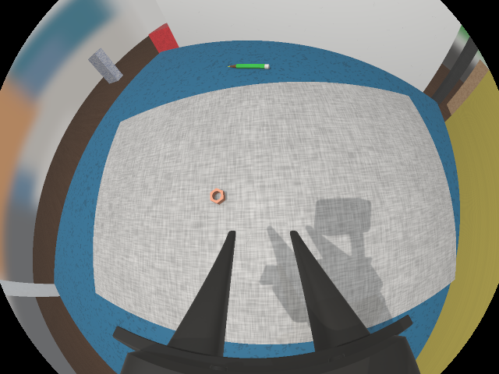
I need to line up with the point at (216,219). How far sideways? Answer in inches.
Left 1.9 inches
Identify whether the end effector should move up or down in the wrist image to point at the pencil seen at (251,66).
Up
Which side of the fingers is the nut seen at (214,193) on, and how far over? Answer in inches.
Left 2.0 inches
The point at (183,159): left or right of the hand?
Left
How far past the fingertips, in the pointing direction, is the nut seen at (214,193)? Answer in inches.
3.3 inches
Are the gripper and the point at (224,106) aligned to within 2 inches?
No
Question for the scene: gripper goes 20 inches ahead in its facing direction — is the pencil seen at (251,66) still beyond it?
No
